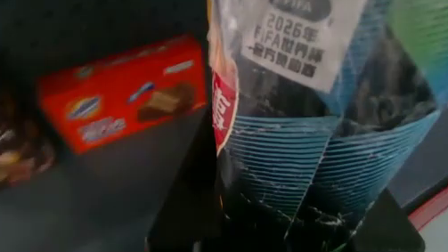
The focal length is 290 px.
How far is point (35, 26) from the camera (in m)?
0.278
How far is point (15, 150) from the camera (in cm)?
29.8
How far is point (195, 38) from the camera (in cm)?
38.1
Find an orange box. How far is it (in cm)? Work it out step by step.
Location: (108, 98)
Endpoints: (50, 119), (203, 68)
Size in the image = √((203 - 50)² + (119 - 68)²) = 161 px
Real size ≈ 17.9 cm
Distance = focal length · real size / size in the image = 290 · 17.9 / 161 = 32.2 cm
